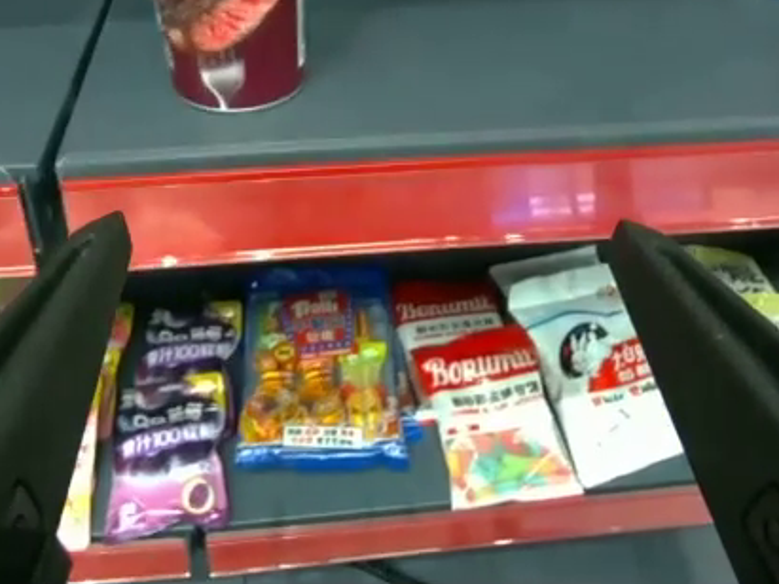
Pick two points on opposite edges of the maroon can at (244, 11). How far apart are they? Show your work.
Real size ≈ 6.1 cm
Opposite edges: (157, 13), (301, 11)
Size in pixels = √((301 − 157)² + (13 − 11)²) = 144 px
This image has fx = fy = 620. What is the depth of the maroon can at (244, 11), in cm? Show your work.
Distance = focal length × real size ÷ size in pixels = 620 × 6.1 ÷ 144 = 26.3 cm
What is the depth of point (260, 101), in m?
0.283
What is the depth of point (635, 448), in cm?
59.4
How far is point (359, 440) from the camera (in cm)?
57.6
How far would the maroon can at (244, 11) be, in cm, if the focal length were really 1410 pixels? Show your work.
Distance = focal length × real size ÷ size in pixels = 1410 × 6.1 ÷ 144 = 59.7 cm
